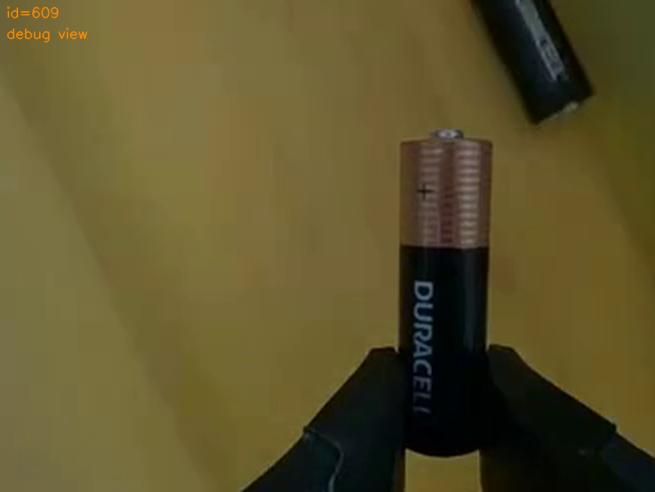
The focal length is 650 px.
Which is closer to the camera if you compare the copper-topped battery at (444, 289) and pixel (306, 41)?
the copper-topped battery at (444, 289)
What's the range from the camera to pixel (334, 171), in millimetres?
140 millimetres
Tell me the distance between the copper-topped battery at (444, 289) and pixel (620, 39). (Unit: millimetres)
72 millimetres
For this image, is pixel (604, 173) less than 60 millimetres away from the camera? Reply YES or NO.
NO
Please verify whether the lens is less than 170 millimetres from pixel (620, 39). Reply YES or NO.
YES
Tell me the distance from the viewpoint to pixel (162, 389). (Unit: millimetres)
141 millimetres
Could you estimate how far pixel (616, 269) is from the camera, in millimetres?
134 millimetres
